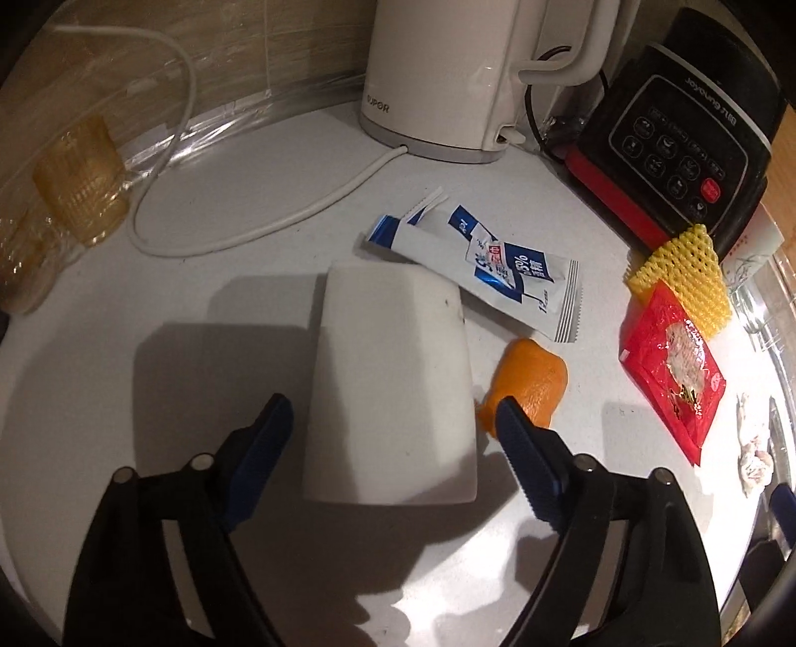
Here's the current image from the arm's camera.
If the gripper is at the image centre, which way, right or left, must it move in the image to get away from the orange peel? Left
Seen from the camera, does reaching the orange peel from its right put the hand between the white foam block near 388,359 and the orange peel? No
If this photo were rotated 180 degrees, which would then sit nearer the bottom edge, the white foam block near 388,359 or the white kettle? The white kettle
